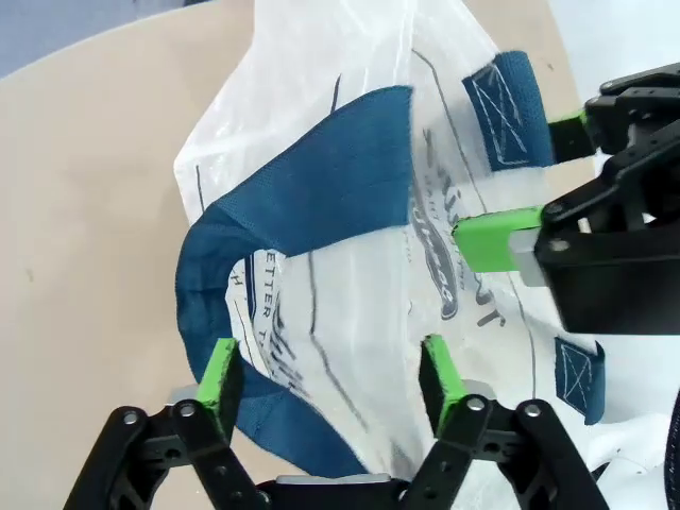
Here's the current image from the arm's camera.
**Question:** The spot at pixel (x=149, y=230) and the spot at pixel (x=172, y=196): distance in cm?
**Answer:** 3.8 cm

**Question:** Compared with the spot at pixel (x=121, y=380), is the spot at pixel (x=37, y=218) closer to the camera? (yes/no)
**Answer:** yes

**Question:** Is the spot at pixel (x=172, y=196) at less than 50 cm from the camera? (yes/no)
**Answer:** yes

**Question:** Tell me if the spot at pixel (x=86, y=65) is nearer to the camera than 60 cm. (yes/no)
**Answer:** yes

